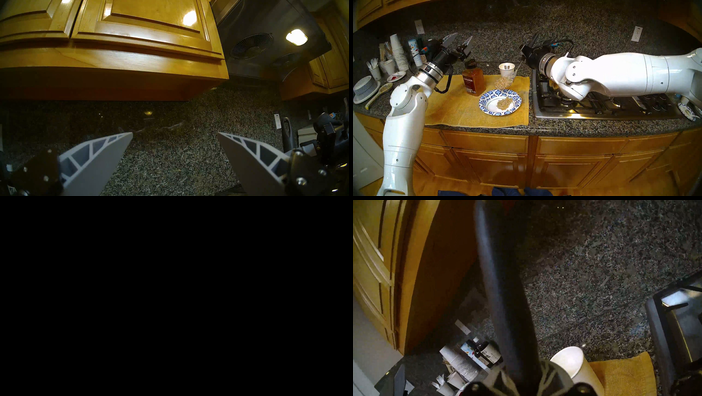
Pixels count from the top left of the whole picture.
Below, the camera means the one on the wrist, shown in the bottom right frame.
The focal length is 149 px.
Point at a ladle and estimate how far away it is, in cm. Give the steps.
Location: (502, 285)
Opposite edges: (488, 304), (525, 295)
Apparent size = √((525 − 488)² + (304 − 295)²) = 38 px
Real size ≈ 2.1 cm
Distance from the camera = focal length × real size / apparent size = 149 × 2.1 / 38 = 8.2 cm
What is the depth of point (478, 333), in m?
0.888
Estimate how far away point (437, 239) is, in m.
0.283
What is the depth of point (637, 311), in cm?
39.4
